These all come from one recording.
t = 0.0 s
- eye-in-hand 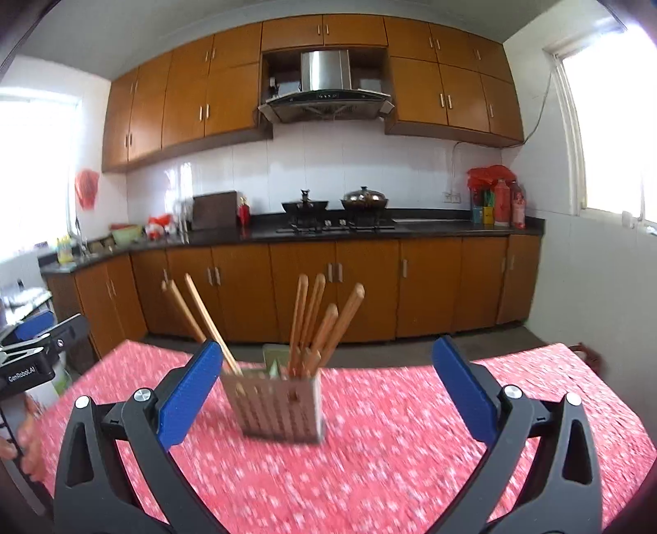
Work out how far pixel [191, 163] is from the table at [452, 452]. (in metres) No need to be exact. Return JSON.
{"answer_m": 2.4}
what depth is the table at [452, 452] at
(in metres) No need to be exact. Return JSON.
{"answer_m": 0.3}
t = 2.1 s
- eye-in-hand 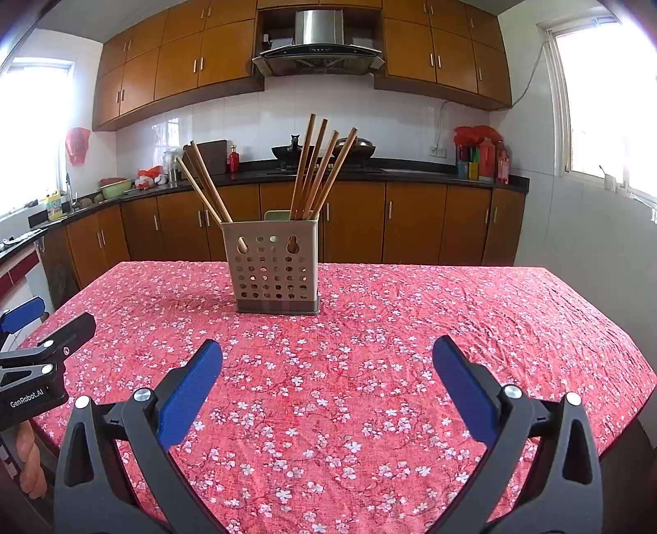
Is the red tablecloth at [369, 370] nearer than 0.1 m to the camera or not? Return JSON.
{"answer": false}
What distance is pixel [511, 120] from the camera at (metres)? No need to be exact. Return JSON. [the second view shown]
{"answer_m": 1.4}
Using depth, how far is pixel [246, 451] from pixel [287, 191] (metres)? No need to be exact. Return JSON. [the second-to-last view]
{"answer_m": 1.9}
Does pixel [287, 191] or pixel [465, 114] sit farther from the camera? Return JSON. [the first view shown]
{"answer": "pixel [287, 191]"}
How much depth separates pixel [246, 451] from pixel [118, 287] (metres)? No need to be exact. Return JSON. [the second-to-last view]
{"answer_m": 1.1}
